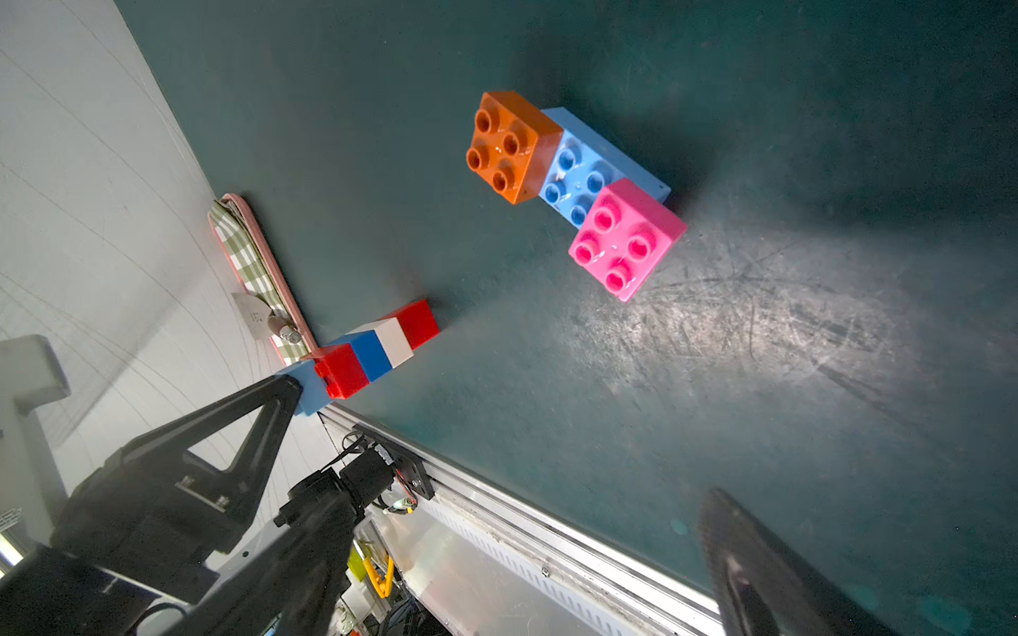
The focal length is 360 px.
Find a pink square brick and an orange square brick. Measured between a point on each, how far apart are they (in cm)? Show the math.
Pink square brick: pixel (627, 235), depth ≈ 13.5 cm
Orange square brick: pixel (517, 135), depth ≈ 14.5 cm
Difference in the image plane ≈ 5.7 cm
Depth difference = 14.5 - 13.5 = 1.0 cm
Total distance = √(difference in the image plane² + depth difference²) = √(5.7² + 1.0²) = 5.8 cm
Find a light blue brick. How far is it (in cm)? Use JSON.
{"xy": [591, 164], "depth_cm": 15.3}
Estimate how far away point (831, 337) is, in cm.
13.9
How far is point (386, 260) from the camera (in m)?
0.330
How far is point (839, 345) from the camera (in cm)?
13.9
